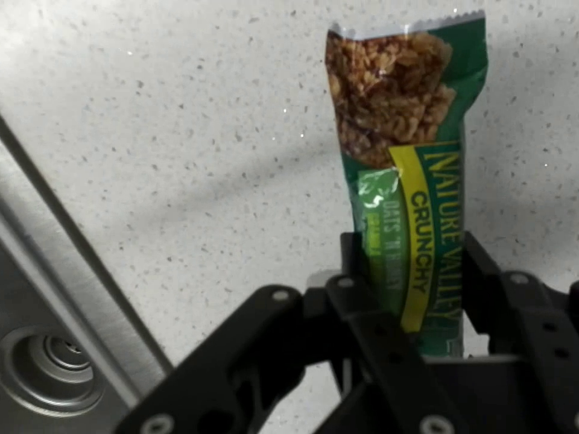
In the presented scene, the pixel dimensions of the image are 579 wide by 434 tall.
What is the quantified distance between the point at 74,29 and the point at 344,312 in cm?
19.2

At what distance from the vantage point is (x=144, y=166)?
23.8cm

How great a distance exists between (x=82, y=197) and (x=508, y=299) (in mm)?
222

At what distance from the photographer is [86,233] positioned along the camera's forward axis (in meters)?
0.258

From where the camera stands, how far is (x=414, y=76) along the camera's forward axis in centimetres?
12.3

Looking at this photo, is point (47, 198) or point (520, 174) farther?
point (47, 198)

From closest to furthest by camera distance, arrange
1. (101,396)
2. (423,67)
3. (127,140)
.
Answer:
(423,67) → (127,140) → (101,396)

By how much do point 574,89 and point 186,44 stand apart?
0.185 metres

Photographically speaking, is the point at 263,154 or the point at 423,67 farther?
the point at 263,154

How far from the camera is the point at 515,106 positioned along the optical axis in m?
0.205

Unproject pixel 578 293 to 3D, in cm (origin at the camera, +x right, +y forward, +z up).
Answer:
(7.8, 11.3, -2.1)

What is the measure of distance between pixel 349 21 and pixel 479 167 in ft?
0.318

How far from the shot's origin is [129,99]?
0.225m

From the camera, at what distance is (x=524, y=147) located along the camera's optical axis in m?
0.212

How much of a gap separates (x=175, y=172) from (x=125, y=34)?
6.9cm

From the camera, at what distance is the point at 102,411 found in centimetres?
50.2

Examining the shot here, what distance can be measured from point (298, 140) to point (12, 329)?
15.76 inches

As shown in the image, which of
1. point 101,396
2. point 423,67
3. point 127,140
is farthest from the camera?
point 101,396

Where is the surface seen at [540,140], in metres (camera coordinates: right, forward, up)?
(0.125, 0.210, 0.038)

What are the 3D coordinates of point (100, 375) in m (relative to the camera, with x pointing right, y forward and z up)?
(-0.125, 0.305, -0.105)

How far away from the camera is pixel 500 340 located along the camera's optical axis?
112 mm

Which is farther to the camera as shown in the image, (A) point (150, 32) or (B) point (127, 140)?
(B) point (127, 140)

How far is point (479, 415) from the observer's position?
0.079 metres
